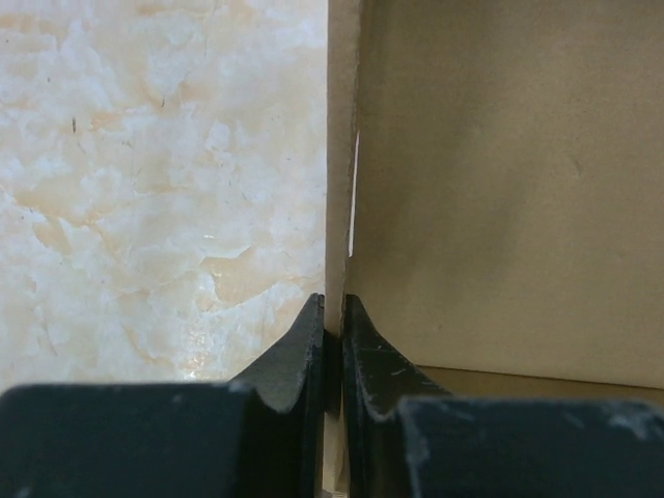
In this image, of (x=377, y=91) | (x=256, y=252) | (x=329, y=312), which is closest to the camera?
(x=329, y=312)

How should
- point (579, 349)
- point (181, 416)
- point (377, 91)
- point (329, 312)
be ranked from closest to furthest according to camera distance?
1. point (181, 416)
2. point (329, 312)
3. point (377, 91)
4. point (579, 349)

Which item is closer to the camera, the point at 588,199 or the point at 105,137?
the point at 588,199

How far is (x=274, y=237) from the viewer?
0.242 m

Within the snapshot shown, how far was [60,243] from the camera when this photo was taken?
256mm

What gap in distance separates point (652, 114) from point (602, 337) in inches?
3.56

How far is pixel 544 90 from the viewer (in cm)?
15.5

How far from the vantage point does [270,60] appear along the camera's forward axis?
25.2 cm

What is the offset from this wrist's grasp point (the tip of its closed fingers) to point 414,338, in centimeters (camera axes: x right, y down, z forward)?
(3.7, 2.1, 5.4)

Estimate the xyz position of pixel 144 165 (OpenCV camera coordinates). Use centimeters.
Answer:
(-10.7, -4.8, 25.5)

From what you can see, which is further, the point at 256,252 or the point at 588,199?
the point at 256,252

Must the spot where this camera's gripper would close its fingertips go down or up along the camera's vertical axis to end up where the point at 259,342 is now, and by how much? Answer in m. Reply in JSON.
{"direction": "down", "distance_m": 0.030}

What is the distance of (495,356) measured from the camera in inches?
7.90

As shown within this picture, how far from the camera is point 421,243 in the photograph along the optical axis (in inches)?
7.30

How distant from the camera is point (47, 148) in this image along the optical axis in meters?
0.263

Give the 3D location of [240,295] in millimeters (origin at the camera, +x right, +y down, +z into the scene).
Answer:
(-49, 25, 241)

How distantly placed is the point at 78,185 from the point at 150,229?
5.3cm

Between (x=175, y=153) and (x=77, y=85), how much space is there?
77mm

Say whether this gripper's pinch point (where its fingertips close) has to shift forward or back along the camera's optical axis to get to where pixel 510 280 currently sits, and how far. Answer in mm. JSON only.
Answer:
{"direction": "forward", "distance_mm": 36}

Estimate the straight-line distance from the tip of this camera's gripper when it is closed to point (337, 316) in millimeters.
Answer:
31

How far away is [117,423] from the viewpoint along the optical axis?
32mm

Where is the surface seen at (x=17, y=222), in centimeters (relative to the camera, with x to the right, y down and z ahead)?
(-18.4, -1.6, 26.0)

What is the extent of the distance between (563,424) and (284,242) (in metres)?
0.214

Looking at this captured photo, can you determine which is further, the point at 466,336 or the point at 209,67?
the point at 209,67

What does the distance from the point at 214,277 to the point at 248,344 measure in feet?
0.134

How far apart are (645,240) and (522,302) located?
0.051m

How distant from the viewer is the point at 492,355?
20.0 cm
